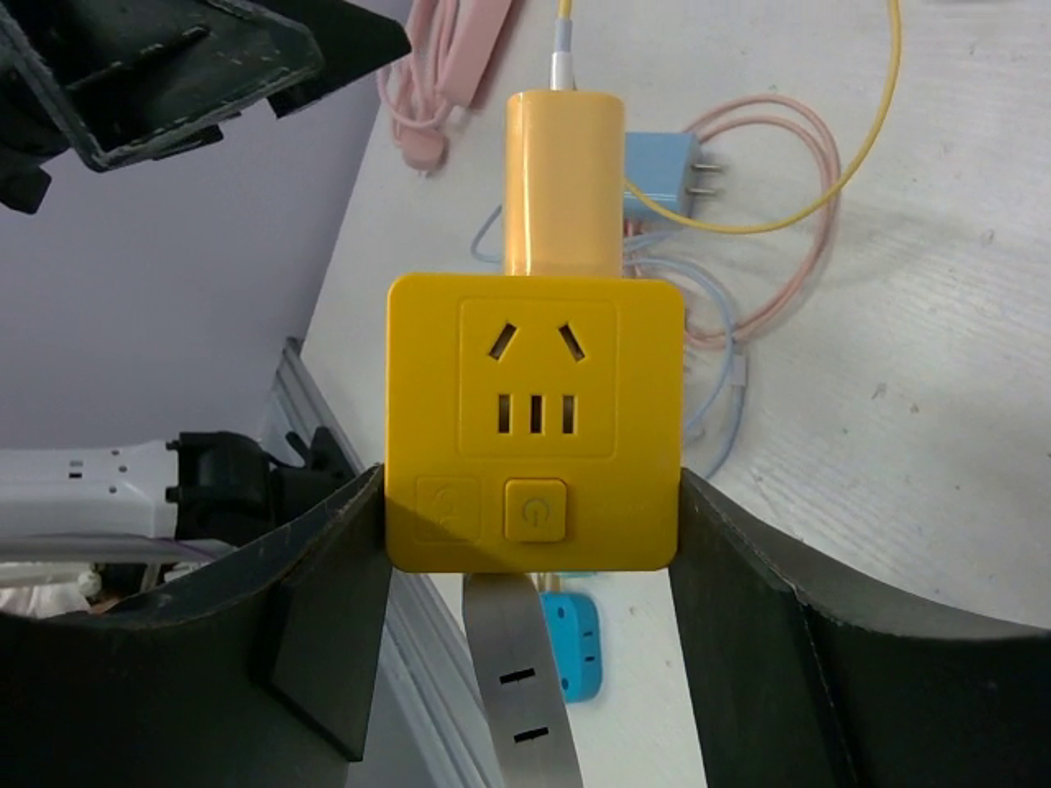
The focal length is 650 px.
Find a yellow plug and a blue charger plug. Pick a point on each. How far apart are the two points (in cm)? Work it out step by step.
Yellow plug: pixel (534, 386), depth ≈ 12.5 cm
Blue charger plug: pixel (570, 614), depth ≈ 34.1 cm
Gap across the image ≈ 11.6 cm
Depth gap = 34.1 − 12.5 = 21.6 cm
Total distance = √(gap across the image² + depth gap²) = √(11.6² + 21.6²) = 24.5 cm
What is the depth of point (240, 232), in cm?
72.8
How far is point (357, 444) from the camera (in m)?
0.62
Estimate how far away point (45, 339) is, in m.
0.68
